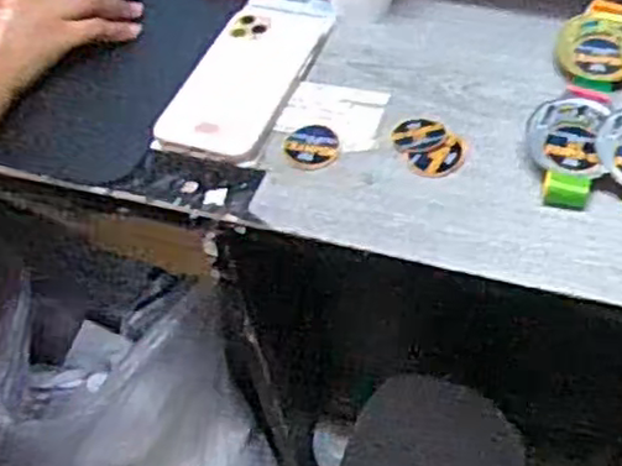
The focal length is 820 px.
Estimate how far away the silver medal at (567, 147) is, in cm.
52.8
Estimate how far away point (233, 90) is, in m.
0.586
